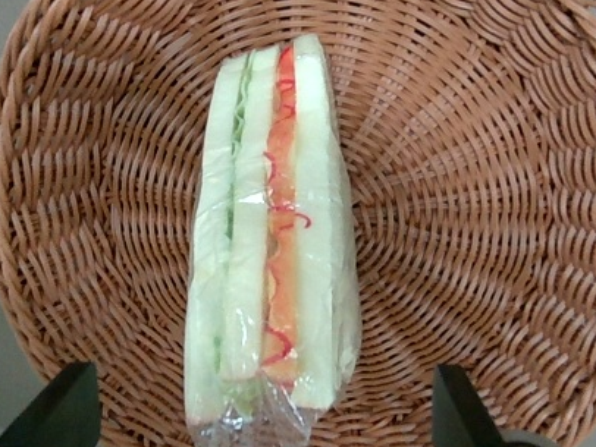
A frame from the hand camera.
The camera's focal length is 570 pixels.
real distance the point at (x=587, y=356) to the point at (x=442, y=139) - 0.112 metres
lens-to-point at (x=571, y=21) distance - 0.201 metres
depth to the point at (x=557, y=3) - 0.202 metres
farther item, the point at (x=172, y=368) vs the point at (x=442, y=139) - the point at (x=172, y=368)
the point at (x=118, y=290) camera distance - 0.300 metres
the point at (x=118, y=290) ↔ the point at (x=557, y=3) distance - 0.242 metres
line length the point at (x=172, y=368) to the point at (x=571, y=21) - 0.247 metres
